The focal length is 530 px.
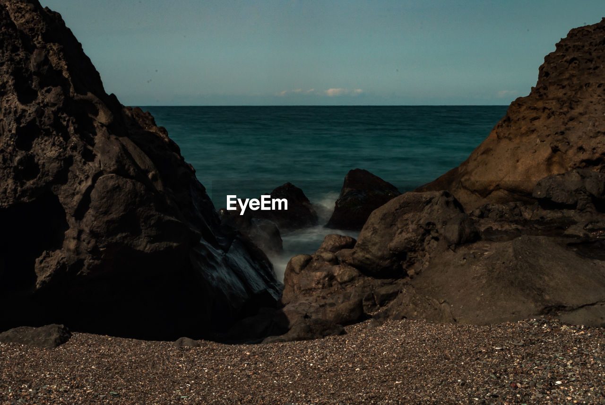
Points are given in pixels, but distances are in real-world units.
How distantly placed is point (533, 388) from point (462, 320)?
1519 mm

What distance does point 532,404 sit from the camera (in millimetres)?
3520

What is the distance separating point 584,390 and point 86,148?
4.61m

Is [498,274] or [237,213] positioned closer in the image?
[498,274]

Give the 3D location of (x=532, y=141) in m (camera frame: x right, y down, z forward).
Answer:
(4.04, -1.07, 9.25)

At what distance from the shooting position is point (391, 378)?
4.20 m

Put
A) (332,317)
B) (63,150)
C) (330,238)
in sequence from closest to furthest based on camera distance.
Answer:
(63,150) < (332,317) < (330,238)

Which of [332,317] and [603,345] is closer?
[603,345]

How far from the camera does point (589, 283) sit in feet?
16.9

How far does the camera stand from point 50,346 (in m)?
4.89

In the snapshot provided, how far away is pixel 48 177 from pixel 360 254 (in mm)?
3853

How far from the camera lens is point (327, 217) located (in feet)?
57.1

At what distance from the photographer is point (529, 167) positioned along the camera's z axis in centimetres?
893

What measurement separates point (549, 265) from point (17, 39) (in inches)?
221

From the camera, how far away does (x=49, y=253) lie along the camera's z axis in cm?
511

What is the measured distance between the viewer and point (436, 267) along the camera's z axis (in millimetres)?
6094

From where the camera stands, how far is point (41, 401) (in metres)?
3.82

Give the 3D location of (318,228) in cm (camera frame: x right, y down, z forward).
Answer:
(48, 75, 1551)

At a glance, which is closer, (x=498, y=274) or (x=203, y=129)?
(x=498, y=274)

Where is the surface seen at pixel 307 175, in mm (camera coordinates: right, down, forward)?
(294, -1482, 28484)

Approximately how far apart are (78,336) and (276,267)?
669 centimetres

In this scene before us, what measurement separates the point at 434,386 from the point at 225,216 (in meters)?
9.28

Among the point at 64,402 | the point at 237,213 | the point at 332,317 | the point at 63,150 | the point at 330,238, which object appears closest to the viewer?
the point at 64,402
